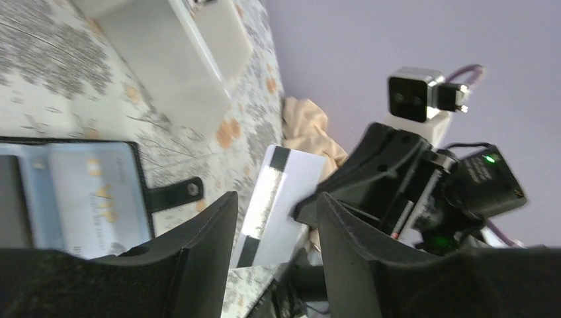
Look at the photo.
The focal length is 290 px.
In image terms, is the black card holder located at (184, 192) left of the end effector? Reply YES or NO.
YES.
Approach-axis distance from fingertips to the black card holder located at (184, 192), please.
Around 5.5 centimetres.
